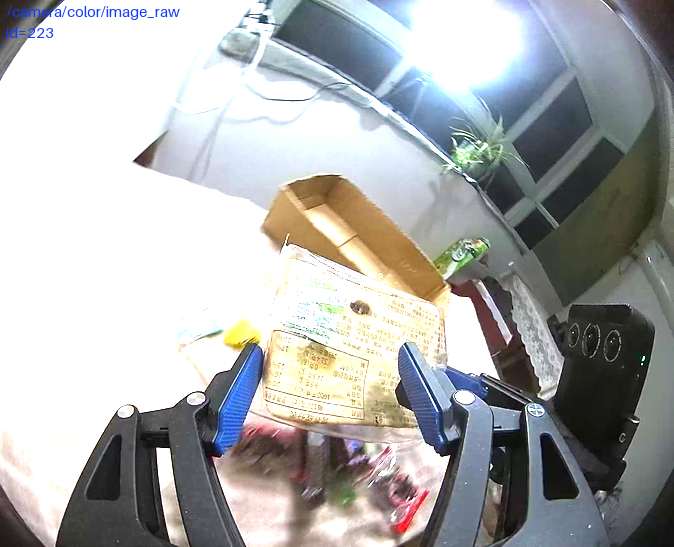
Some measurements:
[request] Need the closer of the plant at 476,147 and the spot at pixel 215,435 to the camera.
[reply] spot at pixel 215,435
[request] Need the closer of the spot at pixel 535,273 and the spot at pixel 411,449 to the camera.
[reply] spot at pixel 411,449
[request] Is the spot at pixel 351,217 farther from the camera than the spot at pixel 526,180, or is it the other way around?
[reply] spot at pixel 526,180
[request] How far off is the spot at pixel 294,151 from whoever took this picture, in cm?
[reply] 65.4
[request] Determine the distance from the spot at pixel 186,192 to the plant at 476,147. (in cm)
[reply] 81.6
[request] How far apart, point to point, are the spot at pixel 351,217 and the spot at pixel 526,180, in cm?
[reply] 207.7
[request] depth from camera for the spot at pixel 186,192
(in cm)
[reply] 26.9
